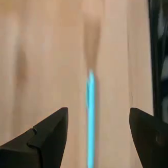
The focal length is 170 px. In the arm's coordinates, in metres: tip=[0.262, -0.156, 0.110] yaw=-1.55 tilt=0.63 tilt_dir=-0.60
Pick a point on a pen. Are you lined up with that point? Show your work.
Pen: at (90, 122)
Going straight down, the gripper lands at: (58, 114)
Gap right in the picture ≈ 0.049 m
Gap up in the picture ≈ -0.012 m
Picture right, in the arm's axes = (cos(yaw), sin(yaw)) = (cos(-1.55), sin(-1.55)) = (0.021, -1.000)
Picture up, in the arm's axes = (-sin(yaw), cos(yaw)) = (1.000, 0.021)
Move = gap right × picture right + gap up × picture up = 0.049 × (0.021, -1.000) + (-0.012) × (1.000, 0.021) = (-0.011, -0.049) m
Goal = tip + move = (0.262, -0.156) + (-0.011, -0.049) = (0.251, -0.205) m
Length of the move = √((-0.011)² + (-0.049)²) = 0.050 m
Lined up (within 0.02 m)? 0.050 ≥ 0.02, so no
